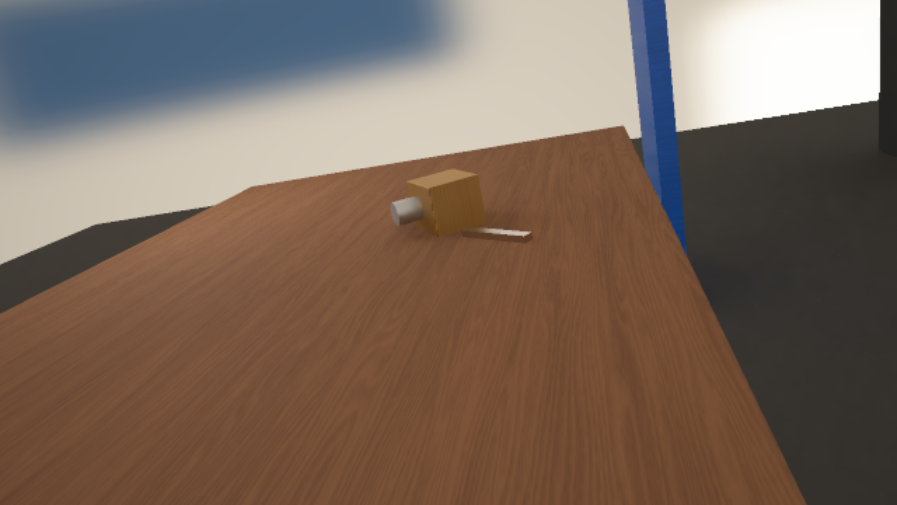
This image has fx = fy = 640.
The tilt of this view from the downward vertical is 73 deg.
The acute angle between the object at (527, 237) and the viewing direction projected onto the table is 41 deg.
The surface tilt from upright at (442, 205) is 0 deg.
